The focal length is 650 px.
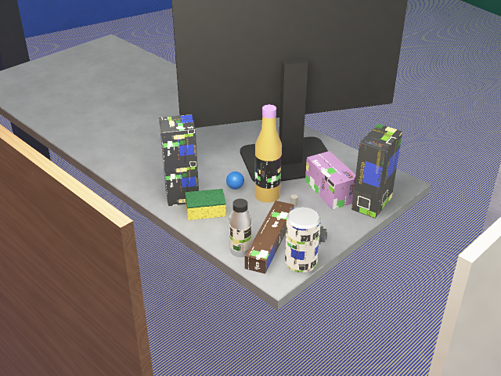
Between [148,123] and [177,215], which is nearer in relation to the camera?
[177,215]

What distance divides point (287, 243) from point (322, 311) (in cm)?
122.8

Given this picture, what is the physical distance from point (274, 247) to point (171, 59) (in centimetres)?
313.5

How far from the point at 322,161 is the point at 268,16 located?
35.3 cm

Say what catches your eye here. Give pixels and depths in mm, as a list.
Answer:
- box (376, 170): 1382 mm
- sponge (205, 204): 1427 mm

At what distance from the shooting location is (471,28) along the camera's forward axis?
15.414ft

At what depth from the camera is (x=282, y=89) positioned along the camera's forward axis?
1.489 m

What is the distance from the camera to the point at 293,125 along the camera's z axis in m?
1.547

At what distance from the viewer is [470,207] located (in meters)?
2.968

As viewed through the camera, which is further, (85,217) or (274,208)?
(274,208)

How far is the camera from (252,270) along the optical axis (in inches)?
51.58

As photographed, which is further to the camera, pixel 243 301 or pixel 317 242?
pixel 243 301

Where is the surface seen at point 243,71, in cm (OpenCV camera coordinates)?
(-1.7, -26.2, 146.1)

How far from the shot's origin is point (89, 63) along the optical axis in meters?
2.105

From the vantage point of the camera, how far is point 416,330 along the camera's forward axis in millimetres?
2367

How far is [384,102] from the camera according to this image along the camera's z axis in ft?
5.268

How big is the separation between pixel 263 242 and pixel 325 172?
9.87 inches

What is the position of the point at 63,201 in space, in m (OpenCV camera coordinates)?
(-0.271, 0.020, 0.936)
